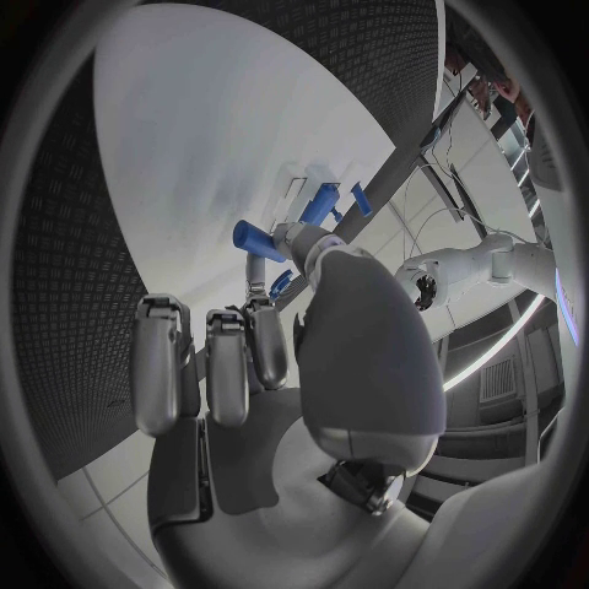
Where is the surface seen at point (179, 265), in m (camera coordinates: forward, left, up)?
(0.108, 0.084, 0.016)

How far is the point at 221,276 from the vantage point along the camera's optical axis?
0.557 feet

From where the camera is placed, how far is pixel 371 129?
5.62 inches

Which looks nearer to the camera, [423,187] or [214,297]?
[214,297]

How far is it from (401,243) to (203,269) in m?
1.638

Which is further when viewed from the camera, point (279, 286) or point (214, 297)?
point (279, 286)

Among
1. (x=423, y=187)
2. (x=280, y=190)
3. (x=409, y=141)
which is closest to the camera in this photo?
(x=280, y=190)

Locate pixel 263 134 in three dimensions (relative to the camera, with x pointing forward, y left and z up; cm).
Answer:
(7.9, 1.6, 7.5)

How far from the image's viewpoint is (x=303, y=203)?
0.484 feet

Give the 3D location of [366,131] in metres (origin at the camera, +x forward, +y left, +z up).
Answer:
(0.140, -0.085, 0.145)

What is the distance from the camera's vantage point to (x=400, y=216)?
1221 mm

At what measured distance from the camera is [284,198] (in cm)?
12.4

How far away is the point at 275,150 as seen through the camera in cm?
9.5

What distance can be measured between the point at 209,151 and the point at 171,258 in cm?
6.5

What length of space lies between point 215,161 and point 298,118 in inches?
2.29

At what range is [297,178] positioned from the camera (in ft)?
0.376

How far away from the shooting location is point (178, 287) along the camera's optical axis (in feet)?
0.408

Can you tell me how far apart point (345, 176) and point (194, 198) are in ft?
0.620

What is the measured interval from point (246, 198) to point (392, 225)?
1.599 metres

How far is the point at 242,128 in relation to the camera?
2.68 inches

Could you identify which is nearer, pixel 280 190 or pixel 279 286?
pixel 280 190

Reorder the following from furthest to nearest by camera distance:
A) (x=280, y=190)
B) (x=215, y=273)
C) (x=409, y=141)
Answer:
(x=409, y=141) > (x=215, y=273) > (x=280, y=190)

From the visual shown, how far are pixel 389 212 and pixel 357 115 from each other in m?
1.503
